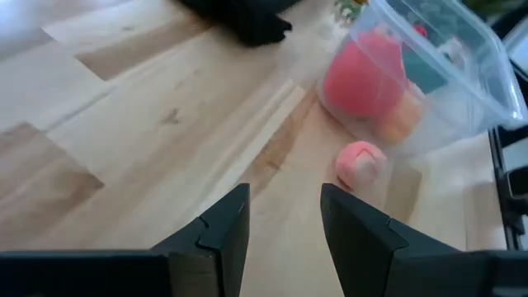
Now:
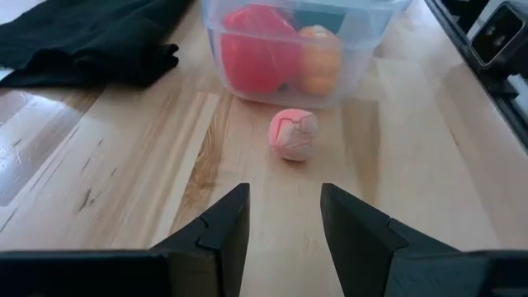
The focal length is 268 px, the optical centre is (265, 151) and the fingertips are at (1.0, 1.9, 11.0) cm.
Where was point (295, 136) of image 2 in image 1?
[366, 169]
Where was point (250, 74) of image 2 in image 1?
[349, 92]
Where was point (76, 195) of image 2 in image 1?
[164, 107]
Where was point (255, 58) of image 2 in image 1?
[363, 82]
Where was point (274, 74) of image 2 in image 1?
[369, 105]
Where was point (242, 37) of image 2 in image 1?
[367, 58]
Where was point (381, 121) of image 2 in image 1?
[419, 193]
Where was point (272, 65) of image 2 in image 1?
[373, 97]
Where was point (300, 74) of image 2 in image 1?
[386, 118]
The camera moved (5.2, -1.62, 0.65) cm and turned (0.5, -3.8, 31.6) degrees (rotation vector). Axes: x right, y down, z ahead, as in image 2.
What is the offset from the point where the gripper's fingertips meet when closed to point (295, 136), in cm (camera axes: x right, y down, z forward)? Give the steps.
Same point in image 1: (366, 169)
Lens distortion: small
Corrected for the turn = (366, 169) rotated by (-0.5, 3.8, -31.6) degrees = (381, 110)
Shift in x = 381 - 295 = 86 px
Pixels from centre = 381 - 265 = 116 px
Depth = (focal length · move right - pixels from centre · move ahead) / shift = (268 · 5.2 - 116 · 0.65) / 86 = (1393.6 - 75.4) / 86 = 1318.2 / 86 = 15.3 cm
Right of the camera = (x - centre x) · depth / focal length = (295 - 265) · 15.3 / 268 = 1.7 cm
Down from the camera = (y - centre y) · depth / focal length = (136 - 151) · 15.3 / 268 = -0.9 cm
From the fingertips = (right, down, depth) - fingertips = (1.7, -0.9, 15.3) - (1.0, 1.9, 11.0) = (0.7, -2.8, 4.3) cm
Between the fingers? no
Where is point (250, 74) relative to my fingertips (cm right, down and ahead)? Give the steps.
Same point in image 1: (349, 92)
Lens distortion: small
Corrected for the turn = (349, 92) rotated by (-0.5, 3.8, -31.6) degrees = (324, 53)
Shift in x = 324 - 250 = 74 px
Pixels from centre = 324 - 265 = 59 px
Depth = (focal length · move right - pixels from centre · move ahead) / shift = (268 · 5.2 - 59 · 0.65) / 74 = (1393.6 - 38.35) / 74 = 1355.25 / 74 = 18.3 cm
Right of the camera = (x - centre x) · depth / focal length = (250 - 265) · 18.3 / 268 = -1.0 cm
Down from the camera = (y - centre y) · depth / focal length = (74 - 151) · 18.3 / 268 = -5.3 cm
From the fingertips = (right, down, depth) - fingertips = (-1.0, -5.3, 18.3) - (1.0, 1.9, 11.0) = (-2.0, -7.2, 7.3) cm
Between the fingers? no
